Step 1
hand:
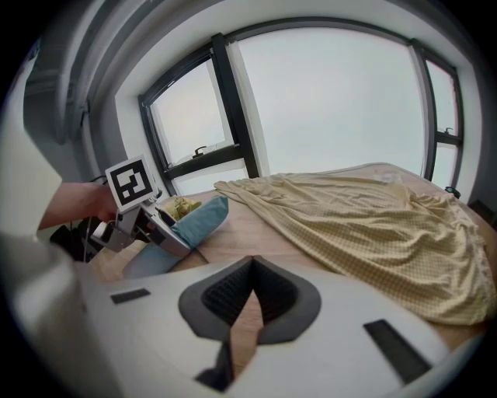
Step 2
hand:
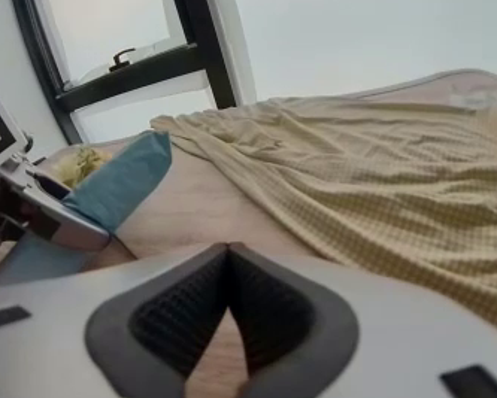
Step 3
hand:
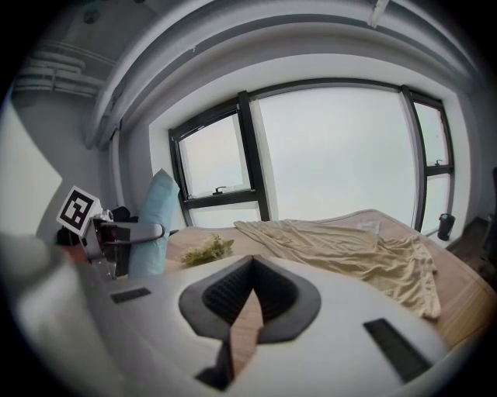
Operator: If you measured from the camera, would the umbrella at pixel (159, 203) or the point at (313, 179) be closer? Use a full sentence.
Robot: Between the umbrella at pixel (159, 203) and the point at (313, 179), the one closer to the camera is the umbrella at pixel (159, 203).
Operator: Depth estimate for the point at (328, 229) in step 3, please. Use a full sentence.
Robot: The photo places the point at (328, 229) in step 3 at a depth of 46.6 centimeters.
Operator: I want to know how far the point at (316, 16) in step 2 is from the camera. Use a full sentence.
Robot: Relative to the camera, the point at (316, 16) in step 2 sits at a depth of 59.4 centimeters.
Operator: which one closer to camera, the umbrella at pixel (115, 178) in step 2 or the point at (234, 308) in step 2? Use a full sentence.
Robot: Between the umbrella at pixel (115, 178) in step 2 and the point at (234, 308) in step 2, the one that comes first in depth is the point at (234, 308) in step 2.
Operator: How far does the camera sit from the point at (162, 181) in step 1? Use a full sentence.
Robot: The point at (162, 181) in step 1 appears at a camera distance of 100.7 centimeters.
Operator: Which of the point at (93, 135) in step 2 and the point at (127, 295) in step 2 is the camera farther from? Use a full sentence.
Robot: Comparing how far the point at (93, 135) in step 2 and the point at (127, 295) in step 2 are from the camera, the farther is the point at (93, 135) in step 2.
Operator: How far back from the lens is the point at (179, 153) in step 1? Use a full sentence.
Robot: The estimated depth of the point at (179, 153) in step 1 from the camera is 97.4 centimeters.
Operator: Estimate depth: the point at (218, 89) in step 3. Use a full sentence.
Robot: The photo places the point at (218, 89) in step 3 at a depth of 72.5 centimeters.
